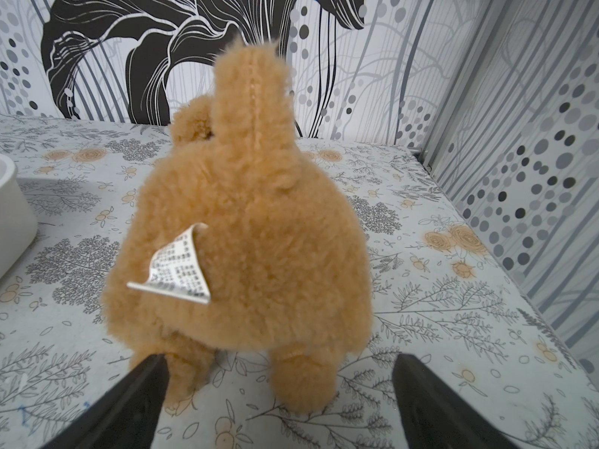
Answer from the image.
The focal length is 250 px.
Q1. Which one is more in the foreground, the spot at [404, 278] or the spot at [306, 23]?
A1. the spot at [404, 278]

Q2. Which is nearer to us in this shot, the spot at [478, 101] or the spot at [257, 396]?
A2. the spot at [257, 396]

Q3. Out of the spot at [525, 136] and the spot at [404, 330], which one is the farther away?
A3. the spot at [525, 136]

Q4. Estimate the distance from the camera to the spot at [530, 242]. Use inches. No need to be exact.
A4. 13 inches

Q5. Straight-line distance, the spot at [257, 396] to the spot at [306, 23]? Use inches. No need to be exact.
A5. 17 inches

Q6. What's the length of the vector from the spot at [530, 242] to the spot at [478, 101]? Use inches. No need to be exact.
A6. 8 inches

